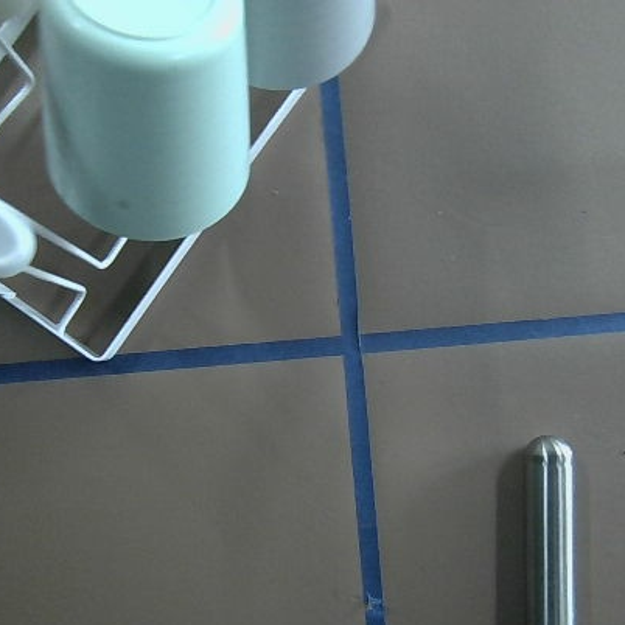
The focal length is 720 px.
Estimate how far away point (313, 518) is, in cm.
36.8
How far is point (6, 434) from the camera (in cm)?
36.1
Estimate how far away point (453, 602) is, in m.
0.372
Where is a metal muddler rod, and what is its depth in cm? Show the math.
Pixel: (548, 457)
Endpoints: (529, 591), (574, 591)
Span in the image = 574 - 529 = 45 px
True span ≈ 2.2 cm
Distance = focal length × true span / span in the image = 720 × 2.2 / 45 = 35.2 cm
